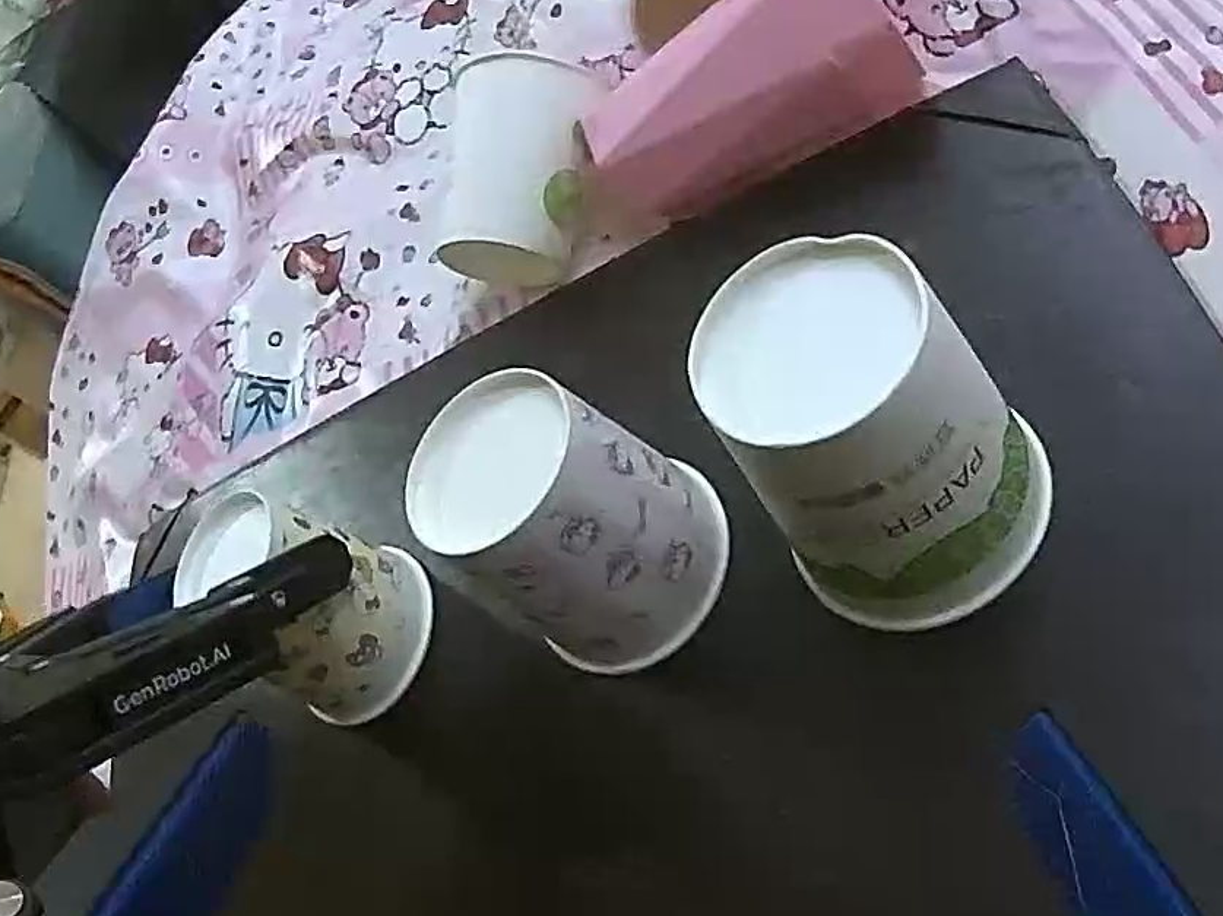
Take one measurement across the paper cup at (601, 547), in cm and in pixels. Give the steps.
Physical span ≈ 9.4 cm
Opposite edges: (423, 434), (707, 614)
Apparent span = sqrt((707 - 423)^2 + (614 - 434)^2) = 336 px
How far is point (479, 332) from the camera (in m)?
0.37
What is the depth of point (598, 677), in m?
0.26
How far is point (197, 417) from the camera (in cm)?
46.3
